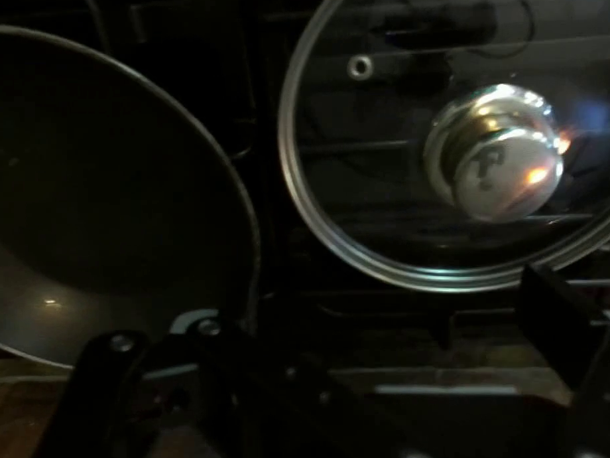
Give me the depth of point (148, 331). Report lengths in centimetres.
30.0 centimetres
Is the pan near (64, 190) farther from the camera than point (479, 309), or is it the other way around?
Point (479, 309)
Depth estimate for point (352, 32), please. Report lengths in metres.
0.250 metres
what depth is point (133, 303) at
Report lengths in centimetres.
30.7 centimetres
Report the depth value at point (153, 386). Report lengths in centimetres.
10.8 centimetres
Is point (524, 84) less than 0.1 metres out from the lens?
No
